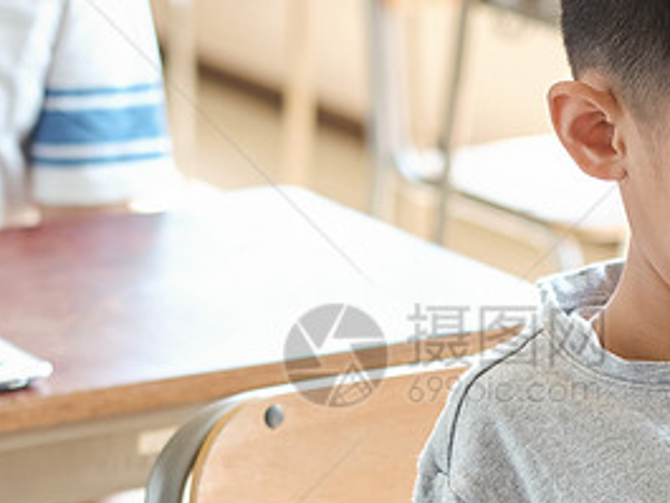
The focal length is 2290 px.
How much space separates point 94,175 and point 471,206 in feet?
3.84

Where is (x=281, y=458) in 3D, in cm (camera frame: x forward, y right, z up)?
(125, -3, -11)

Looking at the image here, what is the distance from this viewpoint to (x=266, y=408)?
4.07ft

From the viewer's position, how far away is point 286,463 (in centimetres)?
126

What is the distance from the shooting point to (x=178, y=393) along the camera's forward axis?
147cm

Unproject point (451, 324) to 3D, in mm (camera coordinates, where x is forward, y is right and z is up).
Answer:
(1540, 78, -49)

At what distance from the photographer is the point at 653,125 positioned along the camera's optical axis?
3.09 feet

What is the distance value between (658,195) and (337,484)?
399mm

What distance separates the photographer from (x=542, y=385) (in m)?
0.95

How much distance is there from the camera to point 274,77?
5200mm

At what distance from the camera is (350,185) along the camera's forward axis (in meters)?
4.50

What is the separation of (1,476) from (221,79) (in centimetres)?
397

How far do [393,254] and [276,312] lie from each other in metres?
0.15

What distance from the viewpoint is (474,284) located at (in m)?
1.65

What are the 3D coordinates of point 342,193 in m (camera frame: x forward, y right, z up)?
(4.45, 0.02, 0.11)

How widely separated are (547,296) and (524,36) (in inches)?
125

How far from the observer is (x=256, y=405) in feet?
4.06
